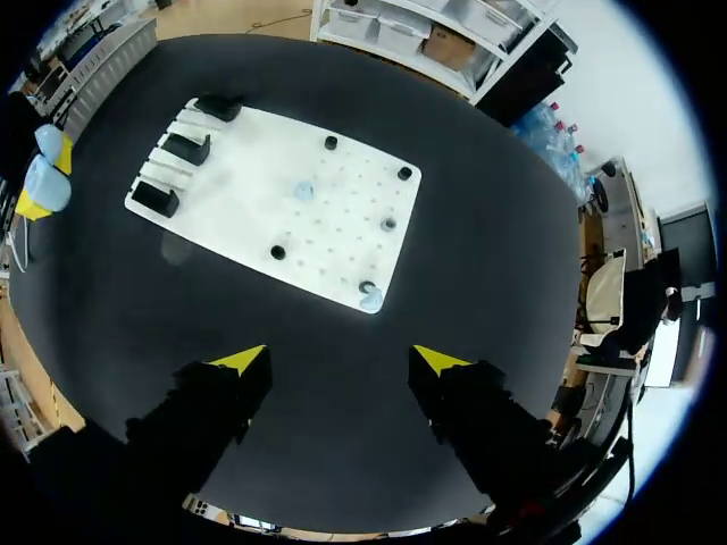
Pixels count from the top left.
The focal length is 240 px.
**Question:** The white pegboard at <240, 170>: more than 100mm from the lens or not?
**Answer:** yes

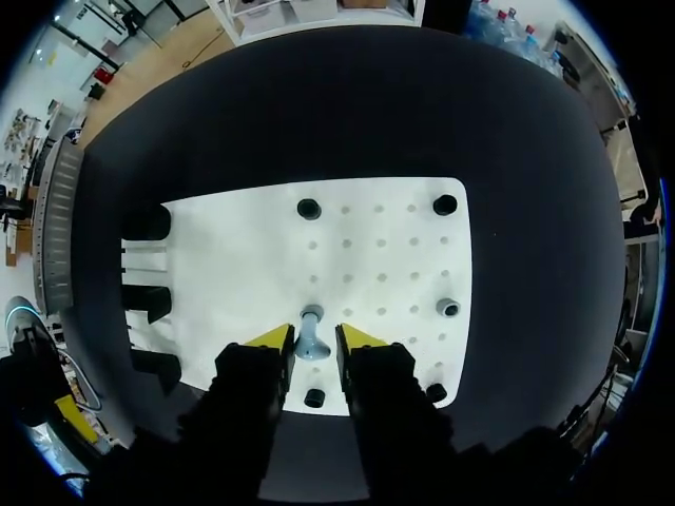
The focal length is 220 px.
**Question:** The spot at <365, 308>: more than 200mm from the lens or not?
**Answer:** no

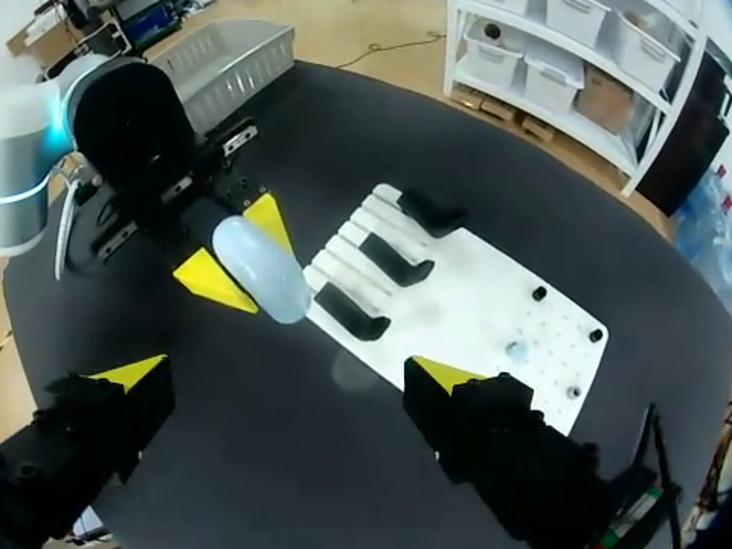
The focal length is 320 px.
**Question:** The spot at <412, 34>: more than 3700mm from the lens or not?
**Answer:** no

